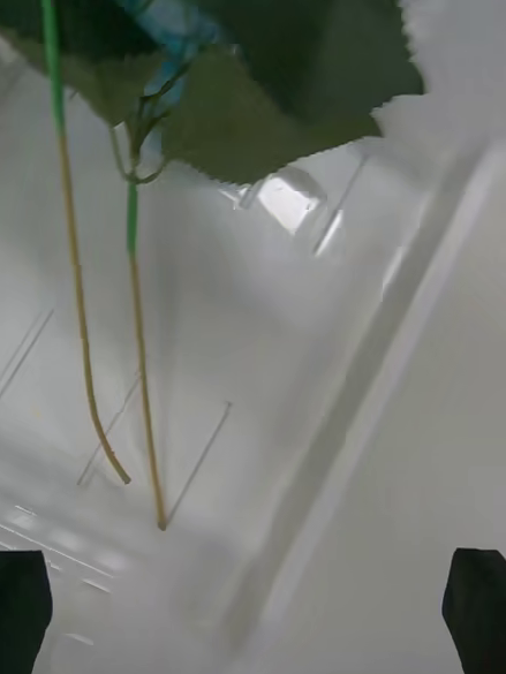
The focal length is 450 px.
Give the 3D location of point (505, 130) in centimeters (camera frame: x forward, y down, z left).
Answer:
(31.5, -14.5, -17.7)

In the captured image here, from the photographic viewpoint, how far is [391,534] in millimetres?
281

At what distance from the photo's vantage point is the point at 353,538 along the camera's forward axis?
0.276 metres

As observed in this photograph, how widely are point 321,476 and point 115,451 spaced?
0.112 meters

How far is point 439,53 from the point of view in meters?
0.307

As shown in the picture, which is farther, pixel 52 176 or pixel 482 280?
pixel 482 280

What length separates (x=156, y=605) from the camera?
24.1cm

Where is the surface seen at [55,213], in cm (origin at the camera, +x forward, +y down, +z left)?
(24.0, -6.6, 10.5)

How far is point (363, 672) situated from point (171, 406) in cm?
20.4

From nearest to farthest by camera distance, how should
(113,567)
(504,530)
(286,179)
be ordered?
(113,567) → (286,179) → (504,530)

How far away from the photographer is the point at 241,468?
25.5cm

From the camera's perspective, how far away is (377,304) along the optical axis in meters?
0.279

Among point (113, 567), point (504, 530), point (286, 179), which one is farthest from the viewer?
point (504, 530)

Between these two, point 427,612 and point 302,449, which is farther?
point 427,612

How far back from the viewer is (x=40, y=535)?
0.749 feet

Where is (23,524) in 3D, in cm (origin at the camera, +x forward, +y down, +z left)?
(22.7, 9.6, 11.7)

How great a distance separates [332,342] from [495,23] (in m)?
0.261

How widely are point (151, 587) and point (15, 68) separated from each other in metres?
0.282

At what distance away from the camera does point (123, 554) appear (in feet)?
0.780

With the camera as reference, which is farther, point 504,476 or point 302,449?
point 504,476

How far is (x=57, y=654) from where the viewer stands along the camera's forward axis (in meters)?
0.237

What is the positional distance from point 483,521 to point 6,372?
305 millimetres

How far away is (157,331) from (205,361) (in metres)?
0.031
